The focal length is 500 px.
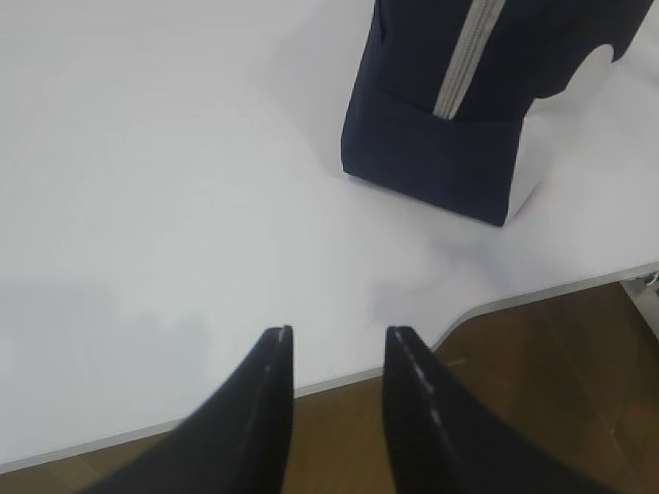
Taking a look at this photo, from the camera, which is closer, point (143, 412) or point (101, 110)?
point (143, 412)

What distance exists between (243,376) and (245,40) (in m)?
0.515

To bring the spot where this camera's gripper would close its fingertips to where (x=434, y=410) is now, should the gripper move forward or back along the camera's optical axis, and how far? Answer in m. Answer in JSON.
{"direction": "back", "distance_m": 0.039}

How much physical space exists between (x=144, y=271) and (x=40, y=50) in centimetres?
32.6

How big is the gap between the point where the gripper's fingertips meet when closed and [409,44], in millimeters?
225

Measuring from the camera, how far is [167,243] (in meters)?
0.391

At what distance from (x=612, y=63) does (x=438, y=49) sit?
130mm

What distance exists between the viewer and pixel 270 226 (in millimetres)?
398

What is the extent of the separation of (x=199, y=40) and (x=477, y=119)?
0.355 m

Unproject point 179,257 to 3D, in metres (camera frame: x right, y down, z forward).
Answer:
(-0.113, 0.021, 0.383)

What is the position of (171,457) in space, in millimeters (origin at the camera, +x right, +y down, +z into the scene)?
(-21, 30, 68)

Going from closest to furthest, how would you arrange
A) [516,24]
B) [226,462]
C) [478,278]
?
1. [226,462]
2. [516,24]
3. [478,278]

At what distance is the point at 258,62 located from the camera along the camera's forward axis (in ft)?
1.717

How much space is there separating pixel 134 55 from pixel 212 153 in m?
0.179

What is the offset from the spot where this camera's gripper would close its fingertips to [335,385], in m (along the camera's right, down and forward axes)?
(0.001, 0.068, 0.204)

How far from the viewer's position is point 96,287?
0.369m

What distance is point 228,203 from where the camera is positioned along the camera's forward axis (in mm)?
414

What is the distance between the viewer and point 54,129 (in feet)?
1.547

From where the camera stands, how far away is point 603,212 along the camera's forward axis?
15.70 inches

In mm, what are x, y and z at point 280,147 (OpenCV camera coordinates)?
(-44, -73, 450)

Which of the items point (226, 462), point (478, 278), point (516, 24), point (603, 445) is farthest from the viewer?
point (603, 445)

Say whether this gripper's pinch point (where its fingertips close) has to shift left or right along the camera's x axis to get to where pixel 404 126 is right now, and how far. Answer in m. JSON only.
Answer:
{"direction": "right", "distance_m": 0.047}

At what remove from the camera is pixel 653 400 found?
110.9 centimetres

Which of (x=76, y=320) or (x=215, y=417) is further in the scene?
(x=76, y=320)

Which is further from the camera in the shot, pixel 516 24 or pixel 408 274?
pixel 408 274

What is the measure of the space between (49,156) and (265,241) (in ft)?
0.715

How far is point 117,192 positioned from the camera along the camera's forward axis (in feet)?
1.386
